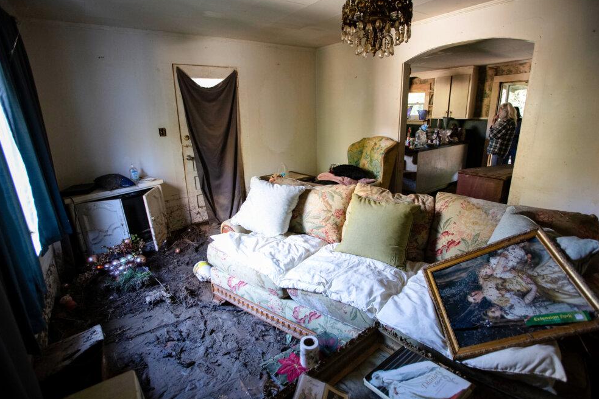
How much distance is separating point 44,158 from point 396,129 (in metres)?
3.67

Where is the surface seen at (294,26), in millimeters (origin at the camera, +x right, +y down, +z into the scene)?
(-53, -1997, 3539)

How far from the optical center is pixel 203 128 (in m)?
4.03

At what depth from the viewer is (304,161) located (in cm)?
515

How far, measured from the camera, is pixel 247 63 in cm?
428

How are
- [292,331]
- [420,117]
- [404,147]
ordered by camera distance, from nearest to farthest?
[292,331], [404,147], [420,117]

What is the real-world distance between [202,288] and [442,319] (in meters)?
2.03

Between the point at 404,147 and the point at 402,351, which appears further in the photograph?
the point at 404,147

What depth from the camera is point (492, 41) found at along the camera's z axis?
3.83 m

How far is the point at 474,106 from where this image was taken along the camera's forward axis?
620cm

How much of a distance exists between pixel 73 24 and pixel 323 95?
3.22 metres

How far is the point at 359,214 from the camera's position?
6.90 feet

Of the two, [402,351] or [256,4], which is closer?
[402,351]

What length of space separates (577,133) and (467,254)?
189 centimetres

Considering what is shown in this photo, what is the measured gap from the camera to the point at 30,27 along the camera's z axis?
9.83ft

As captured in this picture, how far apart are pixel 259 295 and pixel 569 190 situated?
2.72 meters

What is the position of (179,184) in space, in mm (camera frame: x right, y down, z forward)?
(-1583, -202, 4079)

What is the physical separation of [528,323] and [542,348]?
3.6 inches

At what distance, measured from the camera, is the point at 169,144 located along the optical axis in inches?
154

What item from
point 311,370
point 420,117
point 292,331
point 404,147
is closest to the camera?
point 311,370

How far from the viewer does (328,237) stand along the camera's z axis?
2361 millimetres

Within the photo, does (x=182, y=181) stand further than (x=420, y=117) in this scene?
No

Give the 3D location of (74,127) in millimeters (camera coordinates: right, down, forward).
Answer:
(-2421, -780, 3349)
